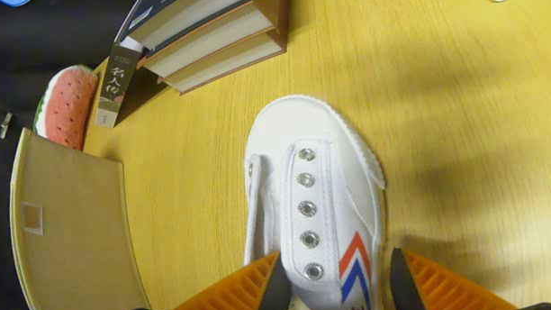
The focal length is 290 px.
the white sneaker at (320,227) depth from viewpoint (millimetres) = 145
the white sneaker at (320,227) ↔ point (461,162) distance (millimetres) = 109
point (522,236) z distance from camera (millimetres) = 130
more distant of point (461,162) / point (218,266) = point (218,266)
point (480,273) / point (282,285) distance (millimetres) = 126
